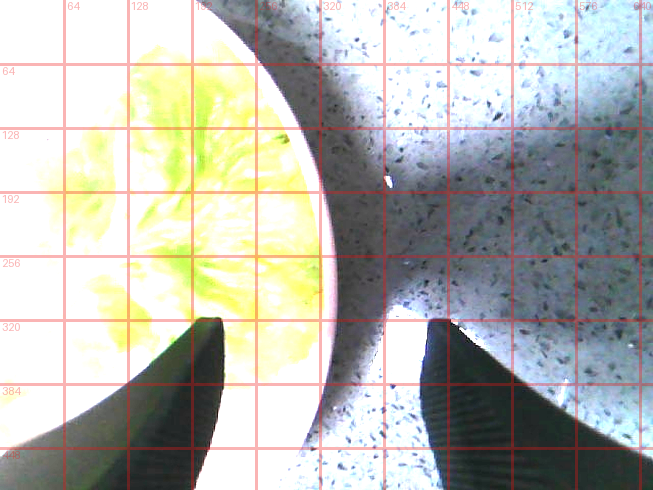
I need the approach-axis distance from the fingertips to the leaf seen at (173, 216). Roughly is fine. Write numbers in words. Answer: six centimetres
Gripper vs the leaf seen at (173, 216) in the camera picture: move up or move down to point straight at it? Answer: up
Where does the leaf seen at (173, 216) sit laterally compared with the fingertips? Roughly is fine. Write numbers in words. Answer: five centimetres left
